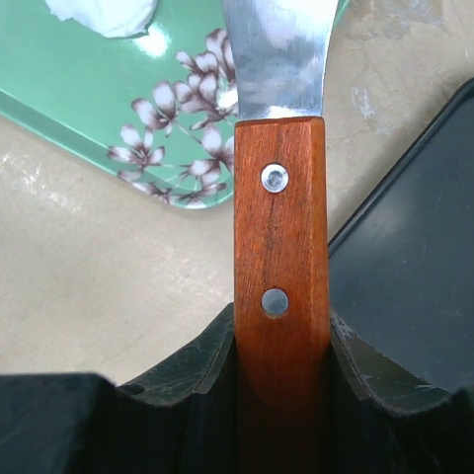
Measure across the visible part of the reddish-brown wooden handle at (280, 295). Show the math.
Actual span: about 2.2 cm
Endpoints: (235, 295), (327, 295)
Span in pixels = 327 - 235 = 92 px
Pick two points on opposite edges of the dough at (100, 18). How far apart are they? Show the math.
Actual span: about 5.9 cm
Endpoints: (58, 18), (150, 18)
Span in pixels = 150 - 58 = 92 px
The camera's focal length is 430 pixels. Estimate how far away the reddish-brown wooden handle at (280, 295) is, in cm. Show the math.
Distance from the camera = focal length * actual span / span in pixels = 430 * 2.2 / 92 = 10.3 cm
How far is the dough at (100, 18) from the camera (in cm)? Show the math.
Distance from the camera = focal length * actual span / span in pixels = 430 * 5.9 / 92 = 27.6 cm
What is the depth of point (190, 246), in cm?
32.9
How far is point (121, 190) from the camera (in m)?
0.313
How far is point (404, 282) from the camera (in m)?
0.353
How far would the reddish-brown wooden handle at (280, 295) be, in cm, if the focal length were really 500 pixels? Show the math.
Distance from the camera = focal length * actual span / span in pixels = 500 * 2.2 / 92 = 12.0 cm
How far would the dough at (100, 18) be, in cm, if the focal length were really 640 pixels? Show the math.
Distance from the camera = focal length * actual span / span in pixels = 640 * 5.9 / 92 = 41.0 cm
